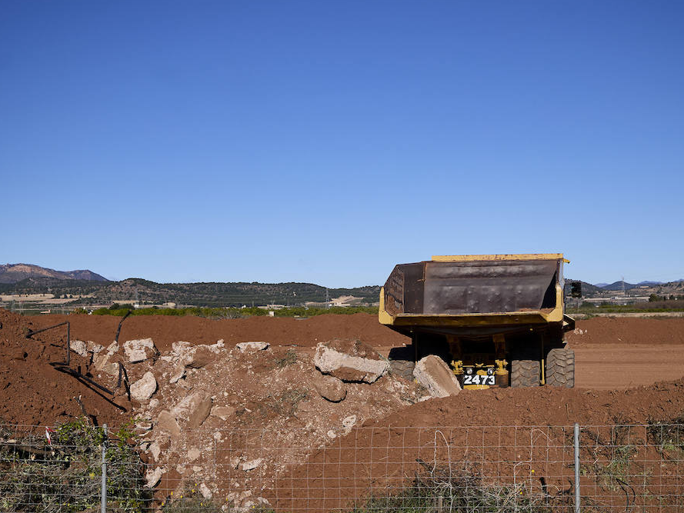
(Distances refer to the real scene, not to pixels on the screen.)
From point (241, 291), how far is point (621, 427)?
237 ft

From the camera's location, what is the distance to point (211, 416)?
35.5ft

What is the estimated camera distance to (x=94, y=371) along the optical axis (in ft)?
39.9

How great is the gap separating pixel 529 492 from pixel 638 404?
8.84 feet

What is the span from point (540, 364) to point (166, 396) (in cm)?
616

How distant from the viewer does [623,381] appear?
20.0 m

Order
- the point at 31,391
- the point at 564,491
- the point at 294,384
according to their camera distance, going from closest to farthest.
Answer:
the point at 564,491, the point at 31,391, the point at 294,384

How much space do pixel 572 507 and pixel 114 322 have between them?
78.7 feet

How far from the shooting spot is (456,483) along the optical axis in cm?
673

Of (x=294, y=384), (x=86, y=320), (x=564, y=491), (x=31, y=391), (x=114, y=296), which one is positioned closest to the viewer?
(x=564, y=491)

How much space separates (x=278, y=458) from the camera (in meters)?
9.59

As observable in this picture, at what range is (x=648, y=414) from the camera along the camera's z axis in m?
8.12

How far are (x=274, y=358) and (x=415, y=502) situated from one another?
6421 mm

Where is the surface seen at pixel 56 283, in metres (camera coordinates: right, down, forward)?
(-30.58, 2.91, 77.57)

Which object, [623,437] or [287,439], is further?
[287,439]

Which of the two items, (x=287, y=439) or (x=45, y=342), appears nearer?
(x=287, y=439)

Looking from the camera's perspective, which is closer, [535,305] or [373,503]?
[373,503]

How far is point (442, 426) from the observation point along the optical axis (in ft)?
27.6

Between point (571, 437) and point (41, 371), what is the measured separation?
7.70 m

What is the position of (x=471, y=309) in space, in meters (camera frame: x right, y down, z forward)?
(2.09, 0.86, 11.38)

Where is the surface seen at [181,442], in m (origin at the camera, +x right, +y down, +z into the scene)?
(-2.25, 2.61, 10.06)

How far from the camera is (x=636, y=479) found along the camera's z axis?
681cm

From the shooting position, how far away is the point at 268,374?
1200 cm
